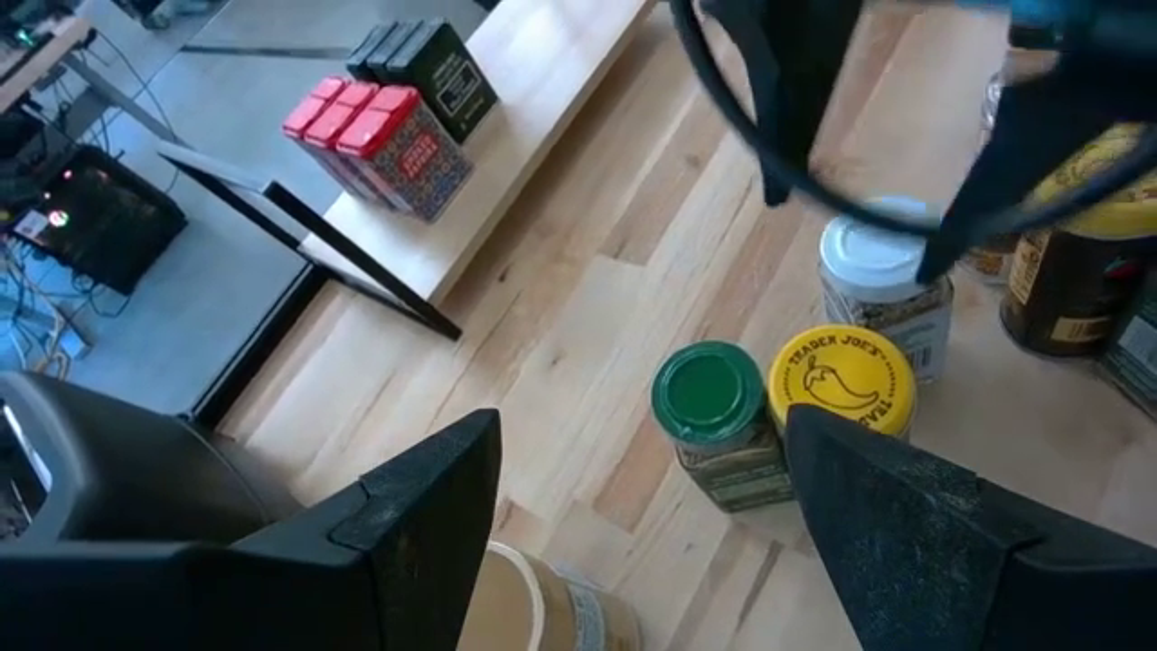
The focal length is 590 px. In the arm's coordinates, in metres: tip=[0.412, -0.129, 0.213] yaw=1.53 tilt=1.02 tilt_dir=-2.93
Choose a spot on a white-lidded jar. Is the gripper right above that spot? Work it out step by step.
White-lidded jar: pixel (877, 299)
Spot straight below the gripper: (782, 621)
Gap right in the picture ~ 0.069 m
Gap up in the picture ~ 0.099 m
Picture right, in the arm's axes = (cos(yaw), sin(yaw)) = (cos(1.53), sin(1.53)) = (0.041, 0.999)
Picture up, in the arm's axes = (-sin(yaw), cos(yaw)) = (-0.999, 0.041)
Move = gap right * picture right + gap up * picture up = 0.069 * (0.041, 0.999) + 0.099 * (-0.999, 0.041) = (-0.096, 0.073) m
New position = tip + move = (0.412, -0.129) + (-0.096, 0.073) = (0.316, -0.056) m
Distance to move = sqrt((-0.096)**2 + 0.073**2) = 0.121 m
Lined up (within 0.02 m)? 0.121 >= 0.02, so no
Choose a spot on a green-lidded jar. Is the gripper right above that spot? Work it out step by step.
Green-lidded jar: pixel (709, 395)
Spot straight below the gripper: (782, 621)
Gap right in the picture ~ -0.002 m
Gap up in the picture ~ 0.065 m
Picture right, in the arm's axes = (cos(yaw), sin(yaw)) = (cos(1.53), sin(1.53)) = (0.041, 0.999)
Picture up, in the arm's axes = (-sin(yaw), cos(yaw)) = (-0.999, 0.041)
Move = gap right * picture right + gap up * picture up = -0.002 * (0.041, 0.999) + 0.065 * (-0.999, 0.041) = (-0.065, 0.001) m
New position = tip + move = (0.412, -0.129) + (-0.065, 0.001) = (0.347, -0.128) m
Distance to move = sqrt((-0.065)**2 + 0.001**2) = 0.065 m
Lined up (within 0.02 m)? 0.065 >= 0.02, so no
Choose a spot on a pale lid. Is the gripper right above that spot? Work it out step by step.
Pale lid: pixel (870, 255)
Spot straight below the gripper: (782, 621)
Gap right in the picture ~ 0.071 m
Gap up in the picture ~ 0.111 m
Picture right, in the arm's axes = (cos(yaw), sin(yaw)) = (cos(1.53), sin(1.53)) = (0.041, 0.999)
Picture up, in the arm's axes = (-sin(yaw), cos(yaw)) = (-0.999, 0.041)
Move = gap right * picture right + gap up * picture up = 0.071 * (0.041, 0.999) + 0.111 * (-0.999, 0.041) = (-0.108, 0.075) m
New position = tip + move = (0.412, -0.129) + (-0.108, 0.075) = (0.304, -0.054) m
Distance to move = sqrt((-0.108)**2 + 0.075**2) = 0.131 m
Lined up (within 0.02 m)? 0.131 >= 0.02, so no
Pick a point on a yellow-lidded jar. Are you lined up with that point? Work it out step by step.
Yellow-lidded jar: pixel (841, 371)
Spot straight below the gripper: (782, 621)
Gap right in the picture ~ 0.047 m
Gap up in the picture ~ 0.062 m
Picture right, in the arm's axes = (cos(yaw), sin(yaw)) = (cos(1.53), sin(1.53)) = (0.041, 0.999)
Picture up, in the arm's axes = (-sin(yaw), cos(yaw)) = (-0.999, 0.041)
Move = gap right * picture right + gap up * picture up = 0.047 * (0.041, 0.999) + 0.062 * (-0.999, 0.041) = (-0.060, 0.049) m
New position = tip + move = (0.412, -0.129) + (-0.060, 0.049) = (0.352, -0.080) m
Distance to move = sqrt((-0.060)**2 + 0.049**2) = 0.077 m
Lined up (within 0.02 m)? 0.077 >= 0.02, so no
